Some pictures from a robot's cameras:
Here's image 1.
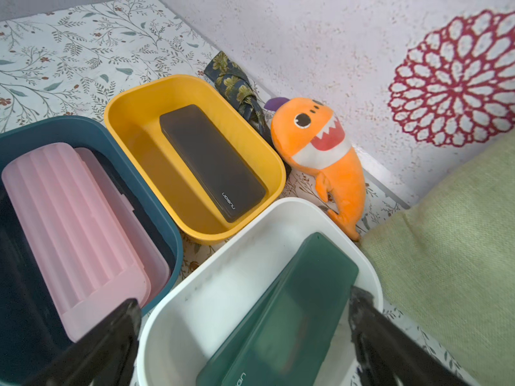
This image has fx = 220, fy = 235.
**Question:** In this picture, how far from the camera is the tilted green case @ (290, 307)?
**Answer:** 239 millimeters

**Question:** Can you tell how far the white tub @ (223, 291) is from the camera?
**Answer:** 270 millimeters

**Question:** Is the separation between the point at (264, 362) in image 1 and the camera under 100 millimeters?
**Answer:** No

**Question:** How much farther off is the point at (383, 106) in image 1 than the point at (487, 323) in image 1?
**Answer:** 160 millimeters

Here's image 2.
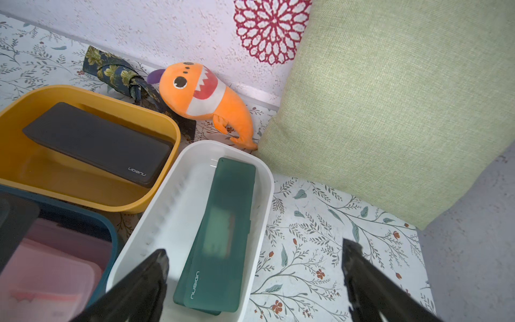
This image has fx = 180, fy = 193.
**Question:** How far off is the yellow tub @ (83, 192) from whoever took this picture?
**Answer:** 291 millimeters

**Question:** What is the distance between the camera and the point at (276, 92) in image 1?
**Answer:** 512 millimeters

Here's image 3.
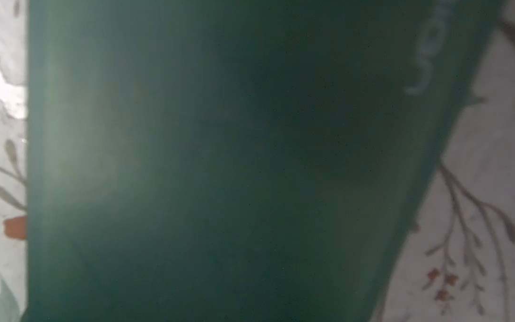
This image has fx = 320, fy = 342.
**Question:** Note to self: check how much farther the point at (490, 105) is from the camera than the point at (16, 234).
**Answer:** 23 millimeters

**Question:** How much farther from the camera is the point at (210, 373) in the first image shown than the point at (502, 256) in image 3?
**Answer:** 100 millimeters

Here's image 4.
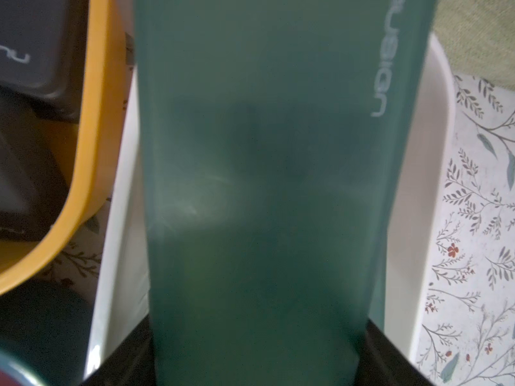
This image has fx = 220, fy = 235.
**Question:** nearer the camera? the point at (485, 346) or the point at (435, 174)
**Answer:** The point at (435, 174)

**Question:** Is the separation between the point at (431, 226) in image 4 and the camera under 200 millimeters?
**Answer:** Yes

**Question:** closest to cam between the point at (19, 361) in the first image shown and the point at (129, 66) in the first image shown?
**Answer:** The point at (19, 361) in the first image shown

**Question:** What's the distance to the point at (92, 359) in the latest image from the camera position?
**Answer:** 83 millimeters

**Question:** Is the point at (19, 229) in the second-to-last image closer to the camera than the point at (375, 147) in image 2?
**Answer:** Yes

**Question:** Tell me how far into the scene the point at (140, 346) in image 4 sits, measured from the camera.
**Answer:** 69 millimeters

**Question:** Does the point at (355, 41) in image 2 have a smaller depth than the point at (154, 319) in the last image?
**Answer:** No

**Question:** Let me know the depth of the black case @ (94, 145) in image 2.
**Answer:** 278 millimeters

